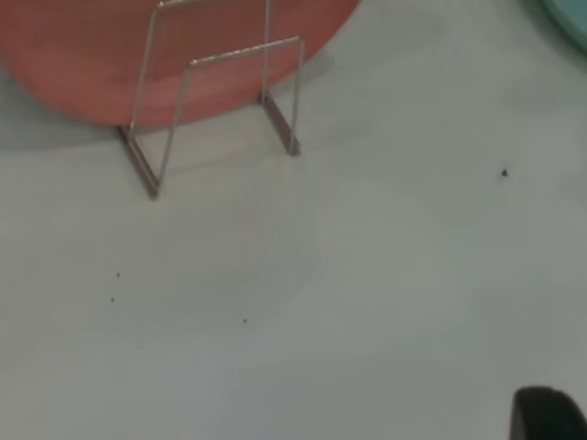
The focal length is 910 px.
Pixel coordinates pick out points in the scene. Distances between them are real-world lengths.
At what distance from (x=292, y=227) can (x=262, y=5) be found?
0.119 meters

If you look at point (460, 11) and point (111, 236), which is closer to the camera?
point (111, 236)

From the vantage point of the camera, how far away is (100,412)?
0.433 metres

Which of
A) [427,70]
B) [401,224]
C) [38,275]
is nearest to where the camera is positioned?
[38,275]

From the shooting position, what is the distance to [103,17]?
1.486ft

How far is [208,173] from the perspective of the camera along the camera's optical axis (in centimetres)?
50.5

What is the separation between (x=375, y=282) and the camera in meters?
0.489

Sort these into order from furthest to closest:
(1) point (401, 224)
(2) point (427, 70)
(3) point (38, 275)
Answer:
(2) point (427, 70) > (1) point (401, 224) > (3) point (38, 275)

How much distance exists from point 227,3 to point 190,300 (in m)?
0.155

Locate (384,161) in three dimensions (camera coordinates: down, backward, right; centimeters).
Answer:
(-3.4, -52.8, 5.3)

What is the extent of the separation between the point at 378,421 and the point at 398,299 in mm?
69

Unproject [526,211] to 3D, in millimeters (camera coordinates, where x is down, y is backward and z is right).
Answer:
(-5, -527, 136)

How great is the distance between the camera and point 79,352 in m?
0.446

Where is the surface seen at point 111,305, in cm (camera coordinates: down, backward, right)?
(4.2, -45.9, -9.0)

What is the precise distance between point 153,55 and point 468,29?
214 mm

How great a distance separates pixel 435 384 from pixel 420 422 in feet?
0.075

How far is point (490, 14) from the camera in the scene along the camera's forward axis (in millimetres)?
597

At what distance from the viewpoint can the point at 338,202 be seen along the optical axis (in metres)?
0.510

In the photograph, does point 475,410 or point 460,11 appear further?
point 460,11

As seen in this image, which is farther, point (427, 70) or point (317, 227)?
point (427, 70)

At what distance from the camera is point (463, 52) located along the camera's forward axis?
57.8 centimetres

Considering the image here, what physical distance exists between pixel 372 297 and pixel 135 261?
0.125m

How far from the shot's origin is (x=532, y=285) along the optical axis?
50.4 cm
